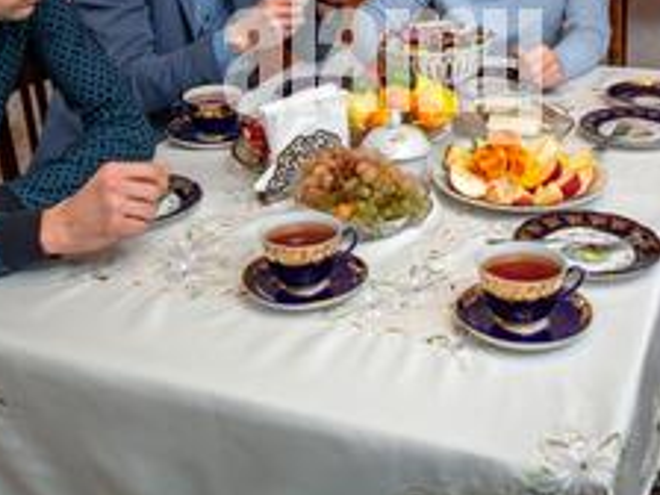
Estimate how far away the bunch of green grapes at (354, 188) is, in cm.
120.9
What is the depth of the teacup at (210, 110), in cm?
150.5
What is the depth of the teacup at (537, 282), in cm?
96.3
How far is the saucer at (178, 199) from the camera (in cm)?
128.8
